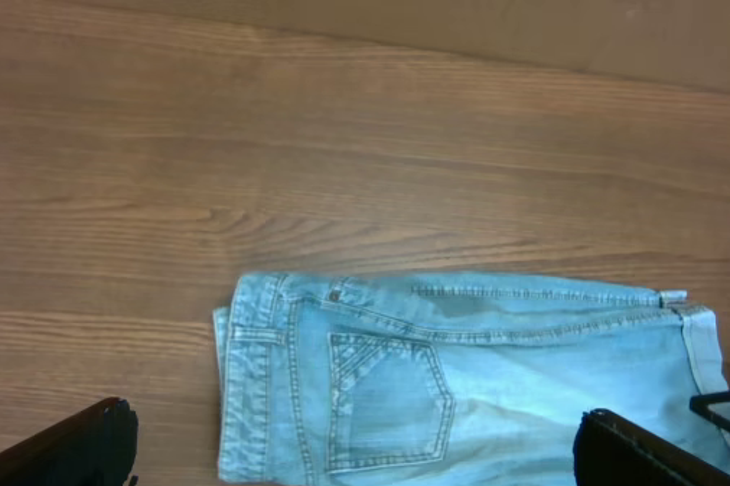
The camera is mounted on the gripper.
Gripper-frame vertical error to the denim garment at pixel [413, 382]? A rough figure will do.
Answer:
down 24 centimeters
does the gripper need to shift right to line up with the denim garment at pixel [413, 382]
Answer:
yes
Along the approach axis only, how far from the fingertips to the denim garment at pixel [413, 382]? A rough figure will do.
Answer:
29 centimeters
